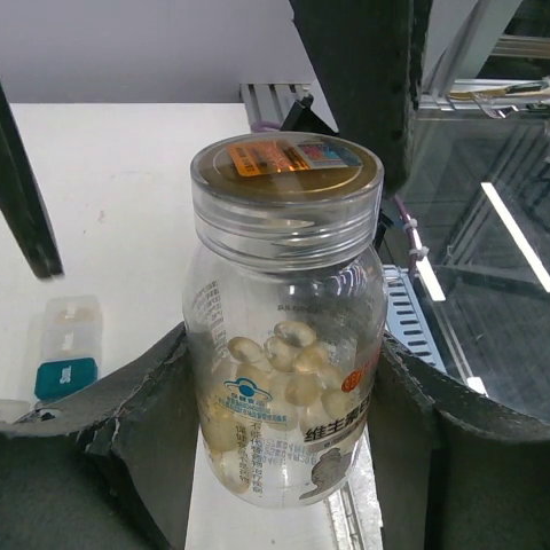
**the bottle @ x=287, y=295 how wide
Give it in cm. No need to be exact.**
5 centimeters

**I'd like the real length of the bottle @ x=287, y=295, please. Give it in cm. No need to be exact.**
10 centimeters

